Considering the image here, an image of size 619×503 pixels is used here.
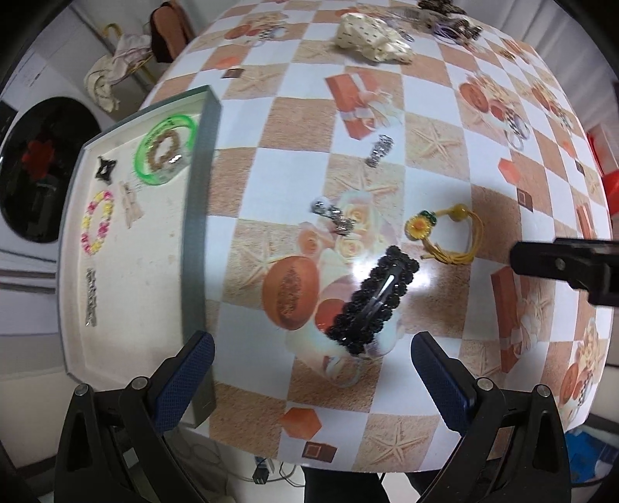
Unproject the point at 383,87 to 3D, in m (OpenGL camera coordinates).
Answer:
(0.074, 0.184, -0.191)

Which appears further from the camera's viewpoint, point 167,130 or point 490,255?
point 167,130

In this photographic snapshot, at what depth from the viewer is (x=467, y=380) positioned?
6.5 cm

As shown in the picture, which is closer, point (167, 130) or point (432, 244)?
point (432, 244)

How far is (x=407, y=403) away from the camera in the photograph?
0.15 meters

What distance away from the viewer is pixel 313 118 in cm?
19.0

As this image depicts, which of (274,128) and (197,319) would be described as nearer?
(197,319)

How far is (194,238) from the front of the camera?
16.2 cm

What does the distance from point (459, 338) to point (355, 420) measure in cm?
10.4

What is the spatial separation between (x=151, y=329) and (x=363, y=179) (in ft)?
0.73

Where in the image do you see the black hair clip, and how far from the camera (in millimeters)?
(374, 297), 161 millimeters

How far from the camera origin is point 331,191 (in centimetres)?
17.9

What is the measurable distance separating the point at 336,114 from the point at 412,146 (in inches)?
2.96

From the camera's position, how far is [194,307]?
15.8cm

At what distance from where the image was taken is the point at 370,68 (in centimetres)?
19.6

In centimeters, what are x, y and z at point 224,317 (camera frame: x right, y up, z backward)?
(-6.8, -4.1, -17.4)

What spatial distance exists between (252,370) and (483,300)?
0.637 feet

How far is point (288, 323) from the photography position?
170 mm
